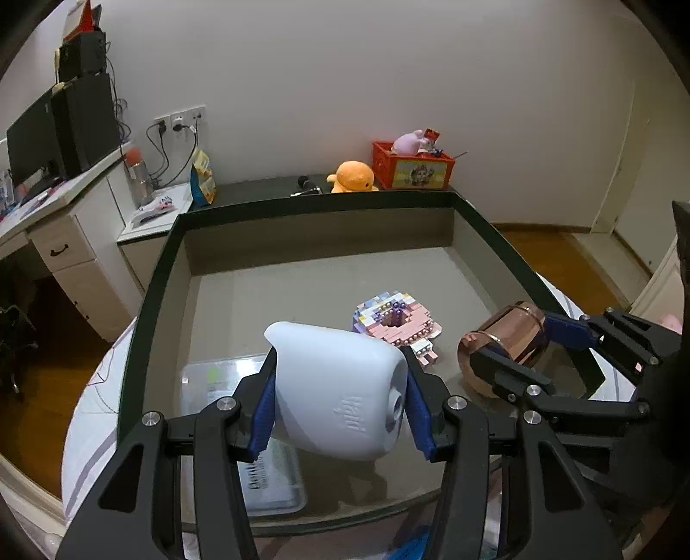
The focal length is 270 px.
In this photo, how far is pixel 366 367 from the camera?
8.4 cm

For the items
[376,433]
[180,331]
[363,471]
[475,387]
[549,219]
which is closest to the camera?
[376,433]

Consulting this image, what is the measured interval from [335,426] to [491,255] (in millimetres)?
203

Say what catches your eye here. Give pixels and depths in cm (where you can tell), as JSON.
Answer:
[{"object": "orange plush", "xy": [352, 176], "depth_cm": 90.6}, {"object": "large dark-rimmed box", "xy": [151, 301], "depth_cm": 14.4}, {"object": "canister", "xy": [504, 344], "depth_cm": 12.1}, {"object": "pink brick-built toy", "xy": [397, 323], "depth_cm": 16.8}, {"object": "flat clear plastic case", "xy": [275, 481]}, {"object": "desk", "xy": [51, 202]}]

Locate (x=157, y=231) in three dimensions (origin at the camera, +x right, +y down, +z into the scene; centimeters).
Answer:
(-62.8, -17.9, 75.5)

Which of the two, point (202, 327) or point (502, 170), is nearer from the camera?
point (202, 327)

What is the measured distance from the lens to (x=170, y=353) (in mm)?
151

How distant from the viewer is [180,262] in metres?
0.20

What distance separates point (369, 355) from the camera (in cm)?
8.7

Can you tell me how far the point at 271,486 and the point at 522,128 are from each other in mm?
1834

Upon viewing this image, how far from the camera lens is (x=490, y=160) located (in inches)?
49.20

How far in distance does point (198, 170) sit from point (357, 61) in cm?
77.8

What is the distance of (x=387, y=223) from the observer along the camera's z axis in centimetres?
25.2

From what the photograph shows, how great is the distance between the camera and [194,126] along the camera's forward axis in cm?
84.0

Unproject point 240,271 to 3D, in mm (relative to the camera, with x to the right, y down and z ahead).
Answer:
(-90, -11, 232)

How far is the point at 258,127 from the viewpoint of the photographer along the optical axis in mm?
940

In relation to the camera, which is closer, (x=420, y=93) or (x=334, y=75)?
(x=334, y=75)

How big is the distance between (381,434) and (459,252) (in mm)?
225
